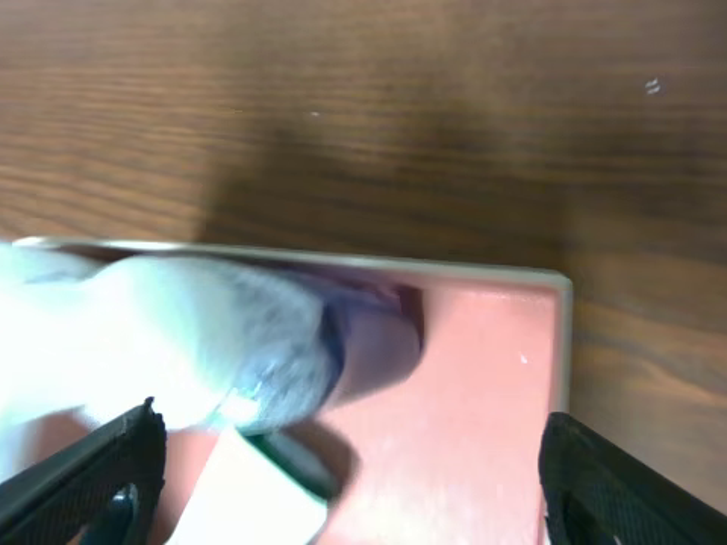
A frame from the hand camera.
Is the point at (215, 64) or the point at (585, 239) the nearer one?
point at (585, 239)
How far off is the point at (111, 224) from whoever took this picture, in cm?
28.5
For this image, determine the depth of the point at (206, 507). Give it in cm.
20.7
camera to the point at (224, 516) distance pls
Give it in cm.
20.3
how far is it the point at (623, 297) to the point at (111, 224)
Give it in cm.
26.9
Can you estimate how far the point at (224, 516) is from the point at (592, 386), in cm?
15.8
